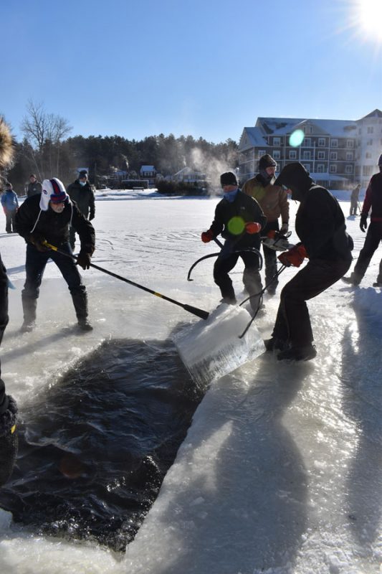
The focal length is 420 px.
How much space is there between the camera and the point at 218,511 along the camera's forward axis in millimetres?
2088

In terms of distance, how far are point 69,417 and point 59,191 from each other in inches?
90.9

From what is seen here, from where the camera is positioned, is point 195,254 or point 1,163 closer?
point 1,163

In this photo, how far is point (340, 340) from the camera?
447 cm

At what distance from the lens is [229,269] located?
5.16m

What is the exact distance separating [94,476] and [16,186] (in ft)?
223

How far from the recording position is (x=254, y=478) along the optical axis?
234 centimetres

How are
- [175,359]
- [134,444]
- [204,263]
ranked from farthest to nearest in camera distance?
[204,263]
[175,359]
[134,444]

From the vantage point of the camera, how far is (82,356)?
13.5 ft

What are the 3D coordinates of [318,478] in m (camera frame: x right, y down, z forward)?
(0.72, 1.07, 2.33)

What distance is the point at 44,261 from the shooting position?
4.84 meters

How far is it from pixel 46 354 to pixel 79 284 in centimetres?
104

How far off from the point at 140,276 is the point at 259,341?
14.1ft

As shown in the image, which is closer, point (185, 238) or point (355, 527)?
point (355, 527)

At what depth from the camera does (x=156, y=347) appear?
14.6 feet

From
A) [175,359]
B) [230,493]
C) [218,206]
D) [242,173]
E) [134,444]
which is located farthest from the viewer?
[242,173]

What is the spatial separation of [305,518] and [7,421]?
1.47 m

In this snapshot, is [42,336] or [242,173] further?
[242,173]

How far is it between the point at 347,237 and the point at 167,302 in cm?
288

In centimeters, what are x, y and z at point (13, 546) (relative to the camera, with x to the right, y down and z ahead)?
(-80, 117, 188)

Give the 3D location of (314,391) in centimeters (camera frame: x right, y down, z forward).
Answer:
(100, 84, 336)

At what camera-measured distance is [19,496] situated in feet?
7.51

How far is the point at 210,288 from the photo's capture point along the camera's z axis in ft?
22.4
